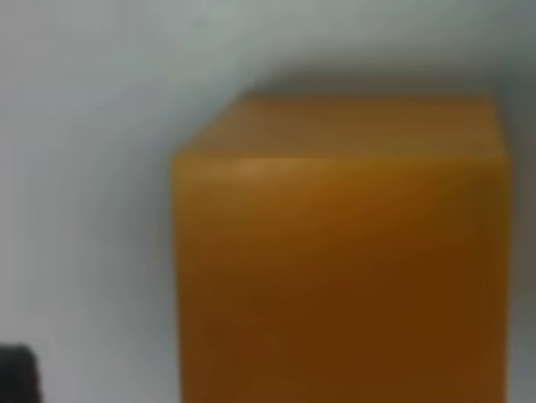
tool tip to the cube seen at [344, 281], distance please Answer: 0.5 inches
